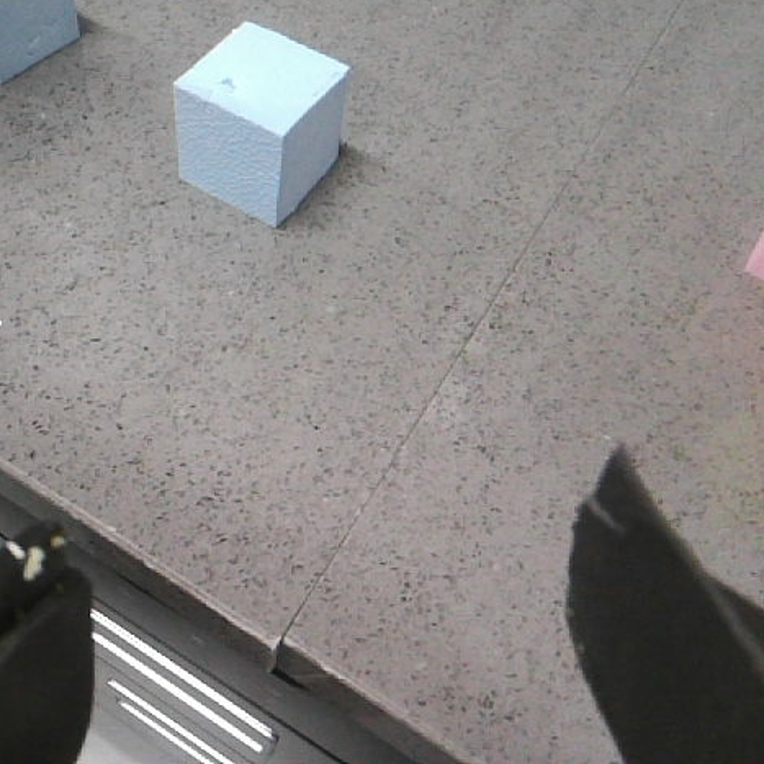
1. gripper aperture needed for the blue block located at column 259, row 108? Report lengths in inches. Number only.
3.6
2. For this image, determine the depth of the blue block located at column 259, row 108. Report lengths in inches. Number only.
14.2
